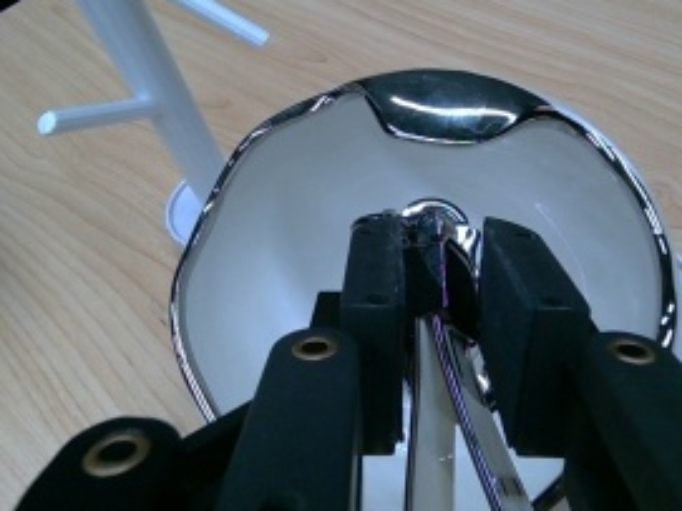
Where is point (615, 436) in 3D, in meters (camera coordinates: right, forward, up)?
(0.031, 0.060, -0.021)

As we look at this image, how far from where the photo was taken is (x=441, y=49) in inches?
12.90

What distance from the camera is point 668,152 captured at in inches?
9.98

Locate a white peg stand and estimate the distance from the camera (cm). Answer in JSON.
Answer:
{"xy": [134, 51], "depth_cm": 19.4}

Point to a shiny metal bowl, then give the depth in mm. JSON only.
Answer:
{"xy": [280, 215], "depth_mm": 187}

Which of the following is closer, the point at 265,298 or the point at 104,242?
the point at 265,298

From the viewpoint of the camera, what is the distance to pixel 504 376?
0.272 feet

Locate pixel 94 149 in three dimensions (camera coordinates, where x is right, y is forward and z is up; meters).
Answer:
(-0.144, 0.336, 0.062)

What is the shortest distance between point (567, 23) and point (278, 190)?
0.243 m

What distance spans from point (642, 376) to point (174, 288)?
12.4cm

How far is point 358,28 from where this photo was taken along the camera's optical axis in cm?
35.3

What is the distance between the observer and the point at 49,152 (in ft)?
1.124

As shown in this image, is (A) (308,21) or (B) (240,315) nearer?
(B) (240,315)

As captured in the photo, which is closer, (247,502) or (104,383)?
(247,502)

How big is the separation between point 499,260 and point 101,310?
0.754ft

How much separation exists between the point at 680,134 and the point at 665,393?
25.0 centimetres

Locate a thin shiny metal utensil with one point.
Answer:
[429, 409]

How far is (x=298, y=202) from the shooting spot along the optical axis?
0.612 feet

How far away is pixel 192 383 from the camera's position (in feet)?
0.485

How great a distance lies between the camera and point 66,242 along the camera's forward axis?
0.980 ft
